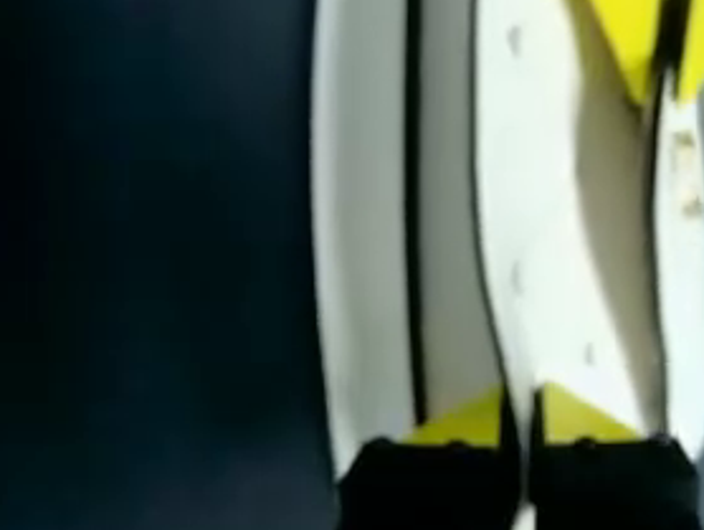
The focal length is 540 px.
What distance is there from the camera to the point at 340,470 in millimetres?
137

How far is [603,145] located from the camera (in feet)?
0.419

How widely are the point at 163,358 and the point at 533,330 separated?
82 mm

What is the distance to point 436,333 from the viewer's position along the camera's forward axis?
13.3 cm

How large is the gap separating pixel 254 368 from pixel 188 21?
0.271 ft

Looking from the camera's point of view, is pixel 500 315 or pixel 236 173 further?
pixel 236 173

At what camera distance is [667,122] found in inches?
4.84

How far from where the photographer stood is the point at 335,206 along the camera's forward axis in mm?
136

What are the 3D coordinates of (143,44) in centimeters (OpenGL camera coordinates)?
(-5.1, 4.7, -11.1)

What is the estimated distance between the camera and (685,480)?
0.065 m

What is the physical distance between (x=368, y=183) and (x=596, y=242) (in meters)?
0.060

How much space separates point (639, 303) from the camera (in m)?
0.134

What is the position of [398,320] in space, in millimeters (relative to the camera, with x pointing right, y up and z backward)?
(12, -14, -139)

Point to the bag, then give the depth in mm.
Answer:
(533, 188), 110 mm

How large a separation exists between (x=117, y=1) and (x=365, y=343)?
10.2 cm

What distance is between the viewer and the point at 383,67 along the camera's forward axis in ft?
0.451

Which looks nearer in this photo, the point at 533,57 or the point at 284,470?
the point at 533,57
